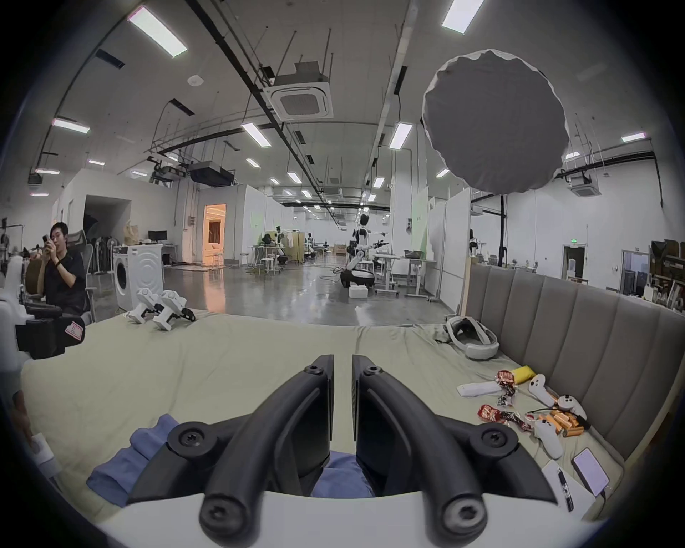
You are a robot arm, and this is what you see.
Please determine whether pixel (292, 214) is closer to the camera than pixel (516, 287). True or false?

false

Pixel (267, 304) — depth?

Looking through the camera, pixel (267, 304) is about 3.07 meters away.

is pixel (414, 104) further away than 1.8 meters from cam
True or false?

true

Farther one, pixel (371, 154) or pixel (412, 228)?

Of pixel (371, 154) and pixel (412, 228), the camera is farther from pixel (371, 154).

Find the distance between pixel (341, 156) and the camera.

Pixel (341, 156) lies at roughly 6.69 meters from the camera.

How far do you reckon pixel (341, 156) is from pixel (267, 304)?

Pixel (341, 156) and pixel (267, 304) sit about 6.16 meters from each other.

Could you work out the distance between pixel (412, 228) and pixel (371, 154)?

A string stretched from pixel (412, 228) to pixel (371, 154) would measure 3.60 meters.

